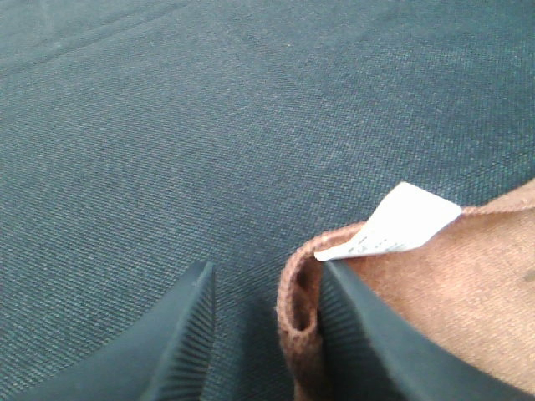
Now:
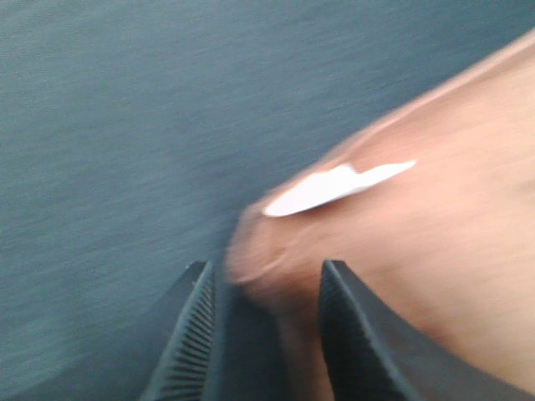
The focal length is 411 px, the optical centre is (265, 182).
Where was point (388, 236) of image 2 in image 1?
hidden
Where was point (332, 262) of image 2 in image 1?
on the gripper
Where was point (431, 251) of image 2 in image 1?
hidden
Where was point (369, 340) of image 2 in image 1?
on the gripper
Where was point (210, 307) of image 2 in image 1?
on the gripper
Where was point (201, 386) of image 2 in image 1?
on the gripper
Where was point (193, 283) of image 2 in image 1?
on the gripper
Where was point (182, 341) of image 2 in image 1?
on the gripper
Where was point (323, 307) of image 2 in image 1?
on the gripper
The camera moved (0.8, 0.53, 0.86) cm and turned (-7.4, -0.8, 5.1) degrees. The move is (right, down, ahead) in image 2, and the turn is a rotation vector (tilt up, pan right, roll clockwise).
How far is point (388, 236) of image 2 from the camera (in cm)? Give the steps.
Match in image 1: hidden, so can't triangulate
Depth by eye ≈ 14.8 cm
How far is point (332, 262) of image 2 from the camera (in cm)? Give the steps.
Match in image 1: it moves with the camera, so can't triangulate
Depth by eye ≈ 11.5 cm
